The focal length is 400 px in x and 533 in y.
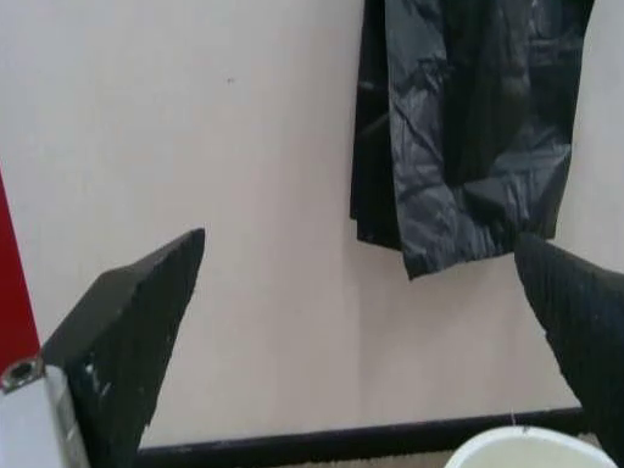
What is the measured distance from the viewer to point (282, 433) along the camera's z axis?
0.673 meters

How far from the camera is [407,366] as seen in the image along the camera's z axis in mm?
660

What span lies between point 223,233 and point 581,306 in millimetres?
494

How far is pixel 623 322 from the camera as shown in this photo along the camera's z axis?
78 millimetres

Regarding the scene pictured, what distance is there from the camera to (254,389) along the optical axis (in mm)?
638

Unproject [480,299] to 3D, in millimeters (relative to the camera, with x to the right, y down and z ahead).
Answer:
(280, 81, 634)

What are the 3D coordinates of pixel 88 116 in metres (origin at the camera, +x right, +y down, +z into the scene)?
(-0.267, -0.105, 0.480)

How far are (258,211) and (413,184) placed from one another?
0.223 metres

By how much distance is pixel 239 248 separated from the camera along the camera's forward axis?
0.556 metres

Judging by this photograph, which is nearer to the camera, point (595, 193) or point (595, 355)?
point (595, 355)

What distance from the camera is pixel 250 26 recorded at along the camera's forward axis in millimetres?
468

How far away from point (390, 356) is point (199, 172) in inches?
14.75

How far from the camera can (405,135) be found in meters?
0.405

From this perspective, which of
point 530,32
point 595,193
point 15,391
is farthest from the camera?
point 595,193

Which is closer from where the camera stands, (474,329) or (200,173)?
(200,173)

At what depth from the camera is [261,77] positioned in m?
0.488

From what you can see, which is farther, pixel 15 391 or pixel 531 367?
pixel 531 367

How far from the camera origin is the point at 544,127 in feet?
1.611

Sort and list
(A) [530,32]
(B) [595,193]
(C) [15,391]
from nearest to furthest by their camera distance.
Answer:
(C) [15,391] → (A) [530,32] → (B) [595,193]

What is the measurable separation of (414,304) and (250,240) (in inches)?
10.66

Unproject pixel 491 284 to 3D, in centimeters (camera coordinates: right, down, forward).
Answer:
(29.5, 6.2, 62.7)

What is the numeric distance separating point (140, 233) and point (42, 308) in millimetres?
166

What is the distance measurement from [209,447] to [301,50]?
0.498m
